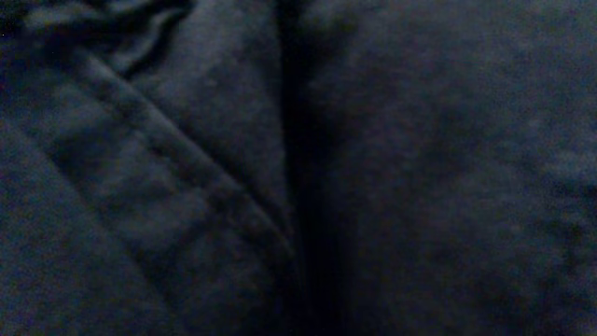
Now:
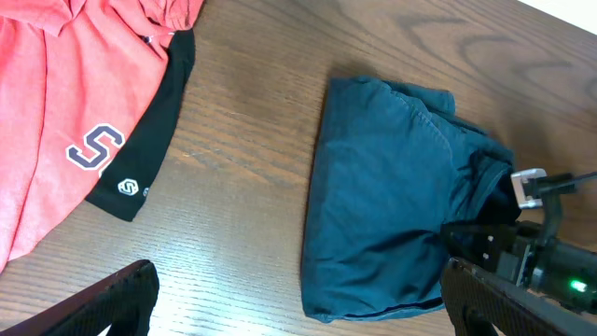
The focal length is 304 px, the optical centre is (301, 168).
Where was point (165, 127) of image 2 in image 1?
out of view
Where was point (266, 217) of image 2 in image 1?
out of view
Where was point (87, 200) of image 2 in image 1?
out of view
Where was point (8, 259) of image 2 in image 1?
out of view
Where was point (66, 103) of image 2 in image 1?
out of view
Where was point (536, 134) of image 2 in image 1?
out of view
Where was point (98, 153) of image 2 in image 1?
out of view
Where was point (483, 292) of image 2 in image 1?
on the gripper
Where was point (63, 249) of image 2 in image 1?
out of view
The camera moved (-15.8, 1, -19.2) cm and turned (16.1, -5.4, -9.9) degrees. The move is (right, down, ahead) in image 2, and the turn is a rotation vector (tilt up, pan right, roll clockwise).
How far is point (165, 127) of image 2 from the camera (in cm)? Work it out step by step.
Match in image 1: out of view, so can't triangulate
Estimated depth ~ 32.6 cm
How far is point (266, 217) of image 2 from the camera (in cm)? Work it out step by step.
Match in image 1: out of view, so can't triangulate
Estimated depth ~ 35.3 cm
